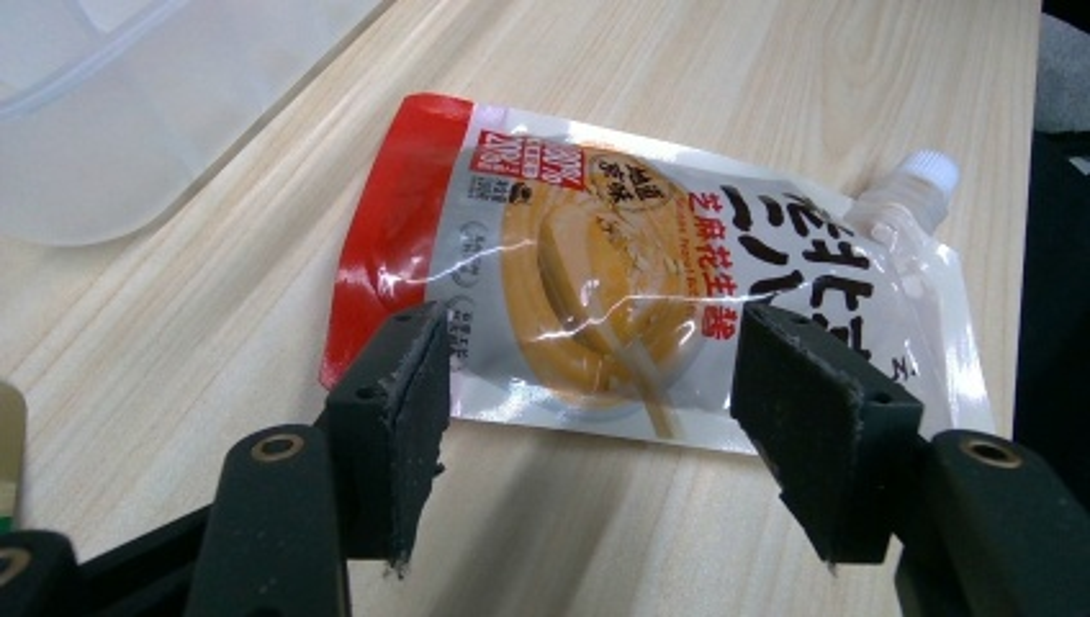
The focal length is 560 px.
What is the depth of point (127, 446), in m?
0.118
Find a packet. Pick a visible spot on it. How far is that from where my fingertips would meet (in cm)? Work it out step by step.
Where the fingertips would meet: pixel (592, 346), depth ≈ 11.4 cm
Packet: pixel (592, 237), depth ≈ 13.2 cm
Ahead = object depth − fingertip depth = 13.2 − 11.4 = 1.8 cm
Right of the fingertips ≈ 0.2 cm
Down from the fingertips ≈ -2.4 cm
Straight-line distance = √(ahead² + right² + down²) = √(1.8² + 0.2² + (-2.4)²) = 3.0 cm
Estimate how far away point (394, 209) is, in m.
0.130
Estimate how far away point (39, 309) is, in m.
0.127
